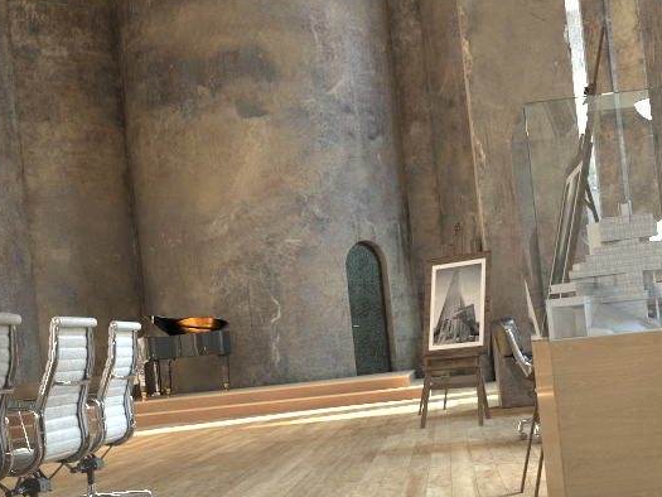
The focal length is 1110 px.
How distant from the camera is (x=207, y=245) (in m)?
18.7

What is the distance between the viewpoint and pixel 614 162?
56.4 metres

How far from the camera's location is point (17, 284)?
1825 cm

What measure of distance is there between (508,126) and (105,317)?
1016 centimetres

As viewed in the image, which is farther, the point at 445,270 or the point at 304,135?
the point at 304,135

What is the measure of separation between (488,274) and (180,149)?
398 inches

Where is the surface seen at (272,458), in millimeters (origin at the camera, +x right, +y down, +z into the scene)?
(-446, 1615, 8437)

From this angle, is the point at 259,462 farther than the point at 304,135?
No

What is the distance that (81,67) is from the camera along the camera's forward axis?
2005 centimetres

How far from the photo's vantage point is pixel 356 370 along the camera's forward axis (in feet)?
61.4

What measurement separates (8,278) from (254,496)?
500 inches

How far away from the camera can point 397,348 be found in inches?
753

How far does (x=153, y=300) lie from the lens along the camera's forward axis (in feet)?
64.5

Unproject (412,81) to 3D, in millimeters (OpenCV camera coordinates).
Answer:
(1496, -3024, 20395)

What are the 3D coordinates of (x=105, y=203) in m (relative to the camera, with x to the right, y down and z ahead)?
(-4.03, -0.79, 19.99)

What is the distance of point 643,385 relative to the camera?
3702 mm

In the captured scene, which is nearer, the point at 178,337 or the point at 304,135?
the point at 178,337

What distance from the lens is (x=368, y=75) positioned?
19556 millimetres

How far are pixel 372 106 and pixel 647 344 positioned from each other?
52.7ft

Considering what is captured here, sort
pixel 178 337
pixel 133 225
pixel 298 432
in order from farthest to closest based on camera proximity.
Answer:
pixel 133 225
pixel 178 337
pixel 298 432

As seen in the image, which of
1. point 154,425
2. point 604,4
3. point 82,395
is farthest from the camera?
point 154,425

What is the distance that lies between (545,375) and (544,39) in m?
8.33

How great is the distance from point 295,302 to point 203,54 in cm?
444
